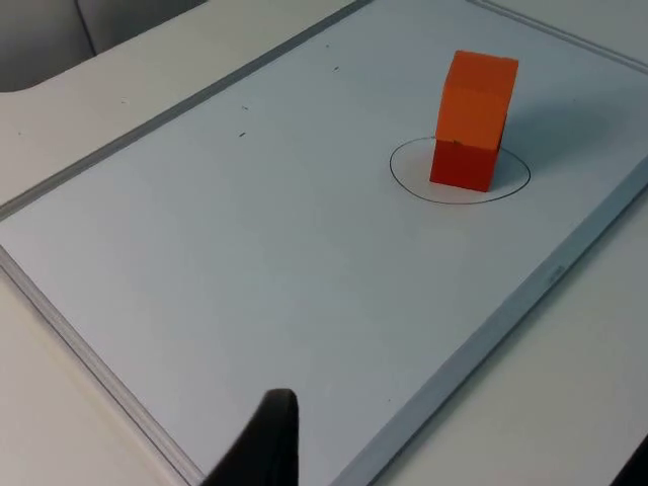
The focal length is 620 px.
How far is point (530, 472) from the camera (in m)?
0.385
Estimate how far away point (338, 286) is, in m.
0.479
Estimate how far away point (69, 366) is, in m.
0.451
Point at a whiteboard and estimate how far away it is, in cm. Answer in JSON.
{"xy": [244, 253], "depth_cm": 50.6}
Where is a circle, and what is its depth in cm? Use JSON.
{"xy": [410, 161], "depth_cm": 56.3}
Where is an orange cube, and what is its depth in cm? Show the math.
Position in the image: (478, 88)
Endpoints: (458, 187), (485, 55)
Span in the image = √((485 − 458)² + (187 − 55)²) = 135 px
Physical span ≈ 10.9 cm
Distance = focal length × physical span ÷ span in the image = 620 × 10.9 ÷ 135 = 50.1 cm
